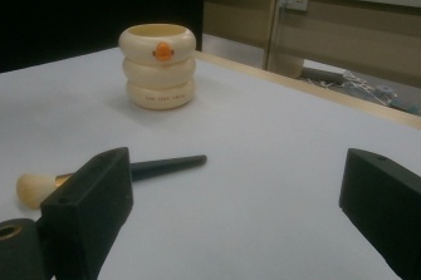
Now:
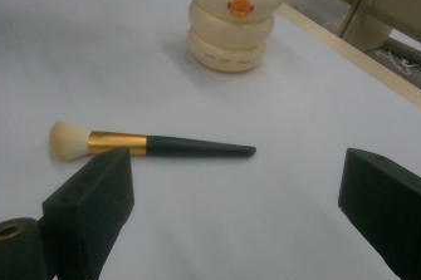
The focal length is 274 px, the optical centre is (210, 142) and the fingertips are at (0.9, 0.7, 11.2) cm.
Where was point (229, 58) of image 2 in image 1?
[166, 96]
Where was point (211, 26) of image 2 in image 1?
[144, 74]
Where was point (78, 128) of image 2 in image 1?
[43, 175]
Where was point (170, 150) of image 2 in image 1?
[132, 173]
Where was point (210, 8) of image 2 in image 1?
[139, 59]
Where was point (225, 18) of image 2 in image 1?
[153, 64]
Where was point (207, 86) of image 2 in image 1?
[153, 122]
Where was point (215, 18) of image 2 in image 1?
[145, 66]
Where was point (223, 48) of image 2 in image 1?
[158, 89]
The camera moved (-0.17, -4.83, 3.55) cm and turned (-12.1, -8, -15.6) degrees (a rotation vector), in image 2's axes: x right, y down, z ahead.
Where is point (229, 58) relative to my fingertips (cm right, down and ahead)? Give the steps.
In image 1: (166, 96)
Lens distortion: small
With the camera's turn undone = (166, 96) rotated by (12.1, 8, 15.6) degrees = (226, 29)
Parallax in y = 29 - 58 = -29 px
Pixels from centre = 29 - 142 = -113 px
Depth = (focal length × move down - pixels from centre × move ahead) / parallax = (274 × (-4.83) - (-113) × 3.55) / (-29) = (-1323.42 - (-401.15)) / (-29) = -922.27 / (-29) = 31.8 cm
Right of the camera = (x - centre x) × depth / focal length = (229 - 210) × 31.8 / 274 = 2.2 cm
Down from the camera = (y - centre y) × depth / focal length = (58 - 142) × 31.8 / 274 = -9.7 cm
From the fingertips = (right, down, depth) - fingertips = (2.2, -9.7, 31.8) - (0.9, 0.7, 11.2) = (1.3, -10.4, 20.6) cm
If I closed now, would that point be between the fingertips? no
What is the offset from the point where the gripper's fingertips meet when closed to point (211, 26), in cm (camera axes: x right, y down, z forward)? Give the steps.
In image 1: (144, 74)
Lens distortion: small
With the camera's turn undone = (144, 74) rotated by (12.1, 8, 15.6) degrees = (209, -1)
Parallax in y = -1 - 26 = -27 px
Pixels from centre = -1 - 142 = -143 px
Depth = (focal length × move down - pixels from centre × move ahead) / parallax = (274 × (-4.83) - (-143) × 3.55) / (-27) = (-1323.42 - (-507.65)) / (-27) = -815.77 / (-27) = 30.2 cm
Right of the camera = (x - centre x) × depth / focal length = (211 - 210) × 30.2 / 274 = 0.1 cm
Down from the camera = (y - centre y) × depth / focal length = (26 - 142) × 30.2 / 274 = -12.8 cm
From the fingertips = (right, down, depth) - fingertips = (0.1, -12.8, 30.2) - (0.9, 0.7, 11.2) = (-0.8, -13.5, 19.0) cm
If I closed now, would that point be between the fingertips? no
